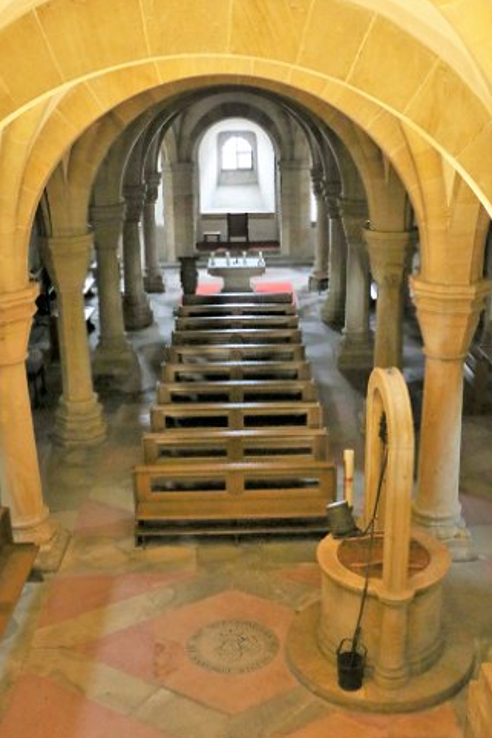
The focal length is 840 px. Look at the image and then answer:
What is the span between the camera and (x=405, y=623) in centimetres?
586

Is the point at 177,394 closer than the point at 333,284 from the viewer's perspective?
Yes

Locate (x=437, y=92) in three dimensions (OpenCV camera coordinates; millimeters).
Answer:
(1077, -1554, 4707)

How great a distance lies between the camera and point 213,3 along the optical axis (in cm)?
430

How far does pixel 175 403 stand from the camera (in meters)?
9.85

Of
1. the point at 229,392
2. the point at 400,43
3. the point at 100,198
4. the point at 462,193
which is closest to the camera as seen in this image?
the point at 400,43

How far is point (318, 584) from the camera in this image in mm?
7429

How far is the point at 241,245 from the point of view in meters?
20.7

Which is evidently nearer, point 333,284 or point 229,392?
point 229,392

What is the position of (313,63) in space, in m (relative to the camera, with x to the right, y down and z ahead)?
(0.37, -1.66, 4.54)

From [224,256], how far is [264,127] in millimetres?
5892

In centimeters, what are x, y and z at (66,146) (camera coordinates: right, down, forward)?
(-153, -191, 720)

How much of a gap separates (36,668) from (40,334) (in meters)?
8.94

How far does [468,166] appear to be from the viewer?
4.76m

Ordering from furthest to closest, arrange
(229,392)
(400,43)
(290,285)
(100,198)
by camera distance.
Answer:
1. (290,285)
2. (100,198)
3. (229,392)
4. (400,43)

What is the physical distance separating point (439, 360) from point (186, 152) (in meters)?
15.8

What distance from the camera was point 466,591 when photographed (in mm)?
7215

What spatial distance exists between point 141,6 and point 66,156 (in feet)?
20.6

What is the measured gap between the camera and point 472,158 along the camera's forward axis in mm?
4741

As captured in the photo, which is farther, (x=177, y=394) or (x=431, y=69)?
(x=177, y=394)

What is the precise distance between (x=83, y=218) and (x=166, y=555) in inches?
180

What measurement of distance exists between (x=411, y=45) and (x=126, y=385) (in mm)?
9239

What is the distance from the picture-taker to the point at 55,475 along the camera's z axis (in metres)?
9.89
